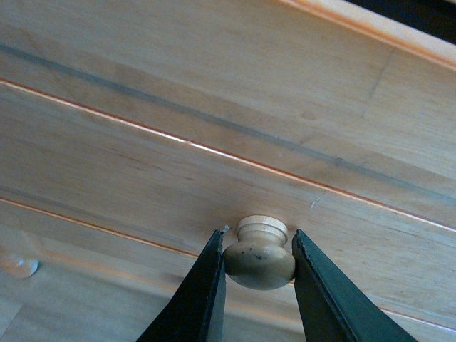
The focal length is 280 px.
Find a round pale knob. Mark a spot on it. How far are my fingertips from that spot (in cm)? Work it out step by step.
Where the fingertips would meet: pixel (250, 238), depth ≈ 10.0 cm
Round pale knob: pixel (258, 263), depth ≈ 8.4 cm
Ahead = object depth - fingertip depth = 8.4 - 10.0 = -1.6 cm
Right of the fingertips ≈ 0.1 cm
Down from the fingertips ≈ 0.4 cm
Straight-line distance = sqrt(ahead^2 + right^2 + down^2) = sqrt((-1.6)^2 + 0.1^2 + 0.4^2) = 1.7 cm
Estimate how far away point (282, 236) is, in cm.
9.6
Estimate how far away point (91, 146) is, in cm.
8.5
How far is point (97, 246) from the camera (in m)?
0.14
